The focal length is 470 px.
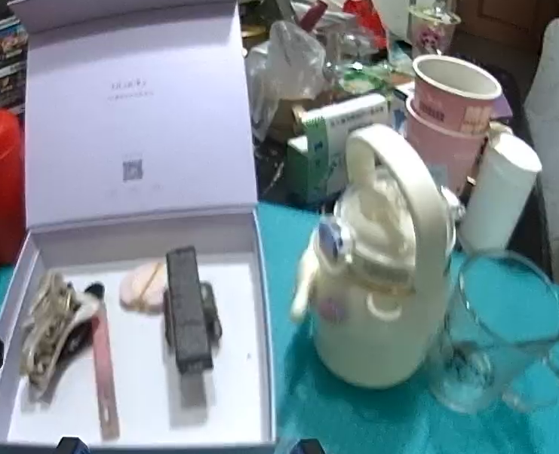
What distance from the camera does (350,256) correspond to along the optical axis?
270mm

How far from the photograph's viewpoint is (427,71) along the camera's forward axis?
0.432 metres

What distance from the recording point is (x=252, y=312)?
0.401 m

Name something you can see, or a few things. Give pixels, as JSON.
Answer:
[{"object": "glass mug", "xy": [502, 338]}]

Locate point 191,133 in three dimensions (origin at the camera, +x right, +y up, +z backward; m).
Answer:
(-0.078, 0.089, -0.421)

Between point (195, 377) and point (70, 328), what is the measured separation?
0.110 meters

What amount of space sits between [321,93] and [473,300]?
12.88 inches

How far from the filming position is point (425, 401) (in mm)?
344

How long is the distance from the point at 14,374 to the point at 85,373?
0.064 m

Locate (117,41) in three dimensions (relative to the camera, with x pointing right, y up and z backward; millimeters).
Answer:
(-152, 195, -427)

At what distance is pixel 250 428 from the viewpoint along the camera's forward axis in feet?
1.050

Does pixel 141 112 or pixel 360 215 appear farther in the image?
pixel 141 112

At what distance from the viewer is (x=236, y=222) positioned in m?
0.427

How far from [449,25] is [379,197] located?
601 millimetres

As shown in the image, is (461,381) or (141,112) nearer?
(461,381)

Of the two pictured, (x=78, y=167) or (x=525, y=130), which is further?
(x=525, y=130)

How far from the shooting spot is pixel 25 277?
38.0 centimetres

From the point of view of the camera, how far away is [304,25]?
599 mm
